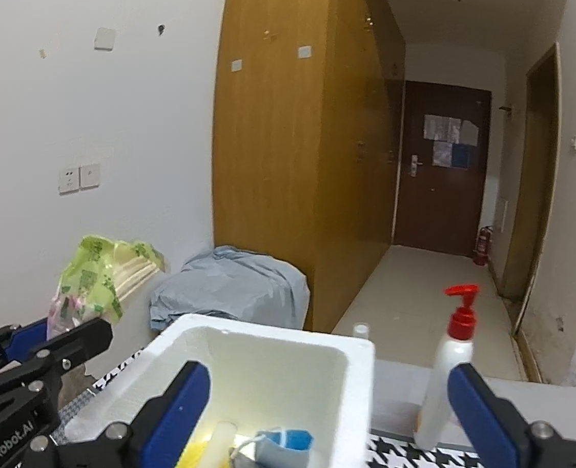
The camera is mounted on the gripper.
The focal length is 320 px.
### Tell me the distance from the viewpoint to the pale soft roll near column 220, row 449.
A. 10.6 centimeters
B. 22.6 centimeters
B.

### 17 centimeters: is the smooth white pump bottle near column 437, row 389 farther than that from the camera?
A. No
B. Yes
B.

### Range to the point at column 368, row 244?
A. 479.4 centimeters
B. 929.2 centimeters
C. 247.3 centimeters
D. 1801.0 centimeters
C.

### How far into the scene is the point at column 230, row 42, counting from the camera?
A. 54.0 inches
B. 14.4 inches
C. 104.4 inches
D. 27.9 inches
A.

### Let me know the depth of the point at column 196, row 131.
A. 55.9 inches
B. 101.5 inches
A.

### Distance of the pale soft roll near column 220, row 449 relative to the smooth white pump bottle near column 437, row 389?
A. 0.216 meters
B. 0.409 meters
A.

